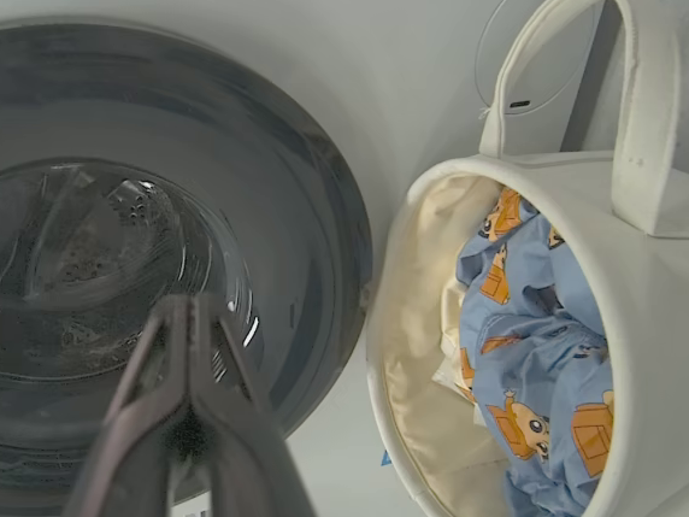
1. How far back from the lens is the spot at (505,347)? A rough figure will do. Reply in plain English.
47 cm.
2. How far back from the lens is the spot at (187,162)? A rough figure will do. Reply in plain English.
40 cm.
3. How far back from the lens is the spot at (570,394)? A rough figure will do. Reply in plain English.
43 cm.
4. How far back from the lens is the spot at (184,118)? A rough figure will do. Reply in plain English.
37 cm.
